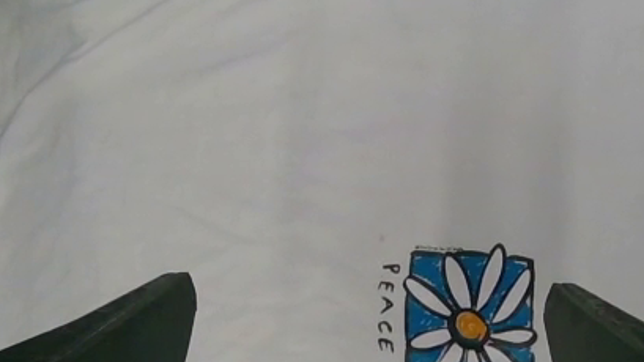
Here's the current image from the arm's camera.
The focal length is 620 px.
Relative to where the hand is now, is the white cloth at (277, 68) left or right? left
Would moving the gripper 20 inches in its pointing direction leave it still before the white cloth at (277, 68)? nope
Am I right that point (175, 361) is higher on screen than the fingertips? nope
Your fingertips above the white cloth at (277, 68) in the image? nope
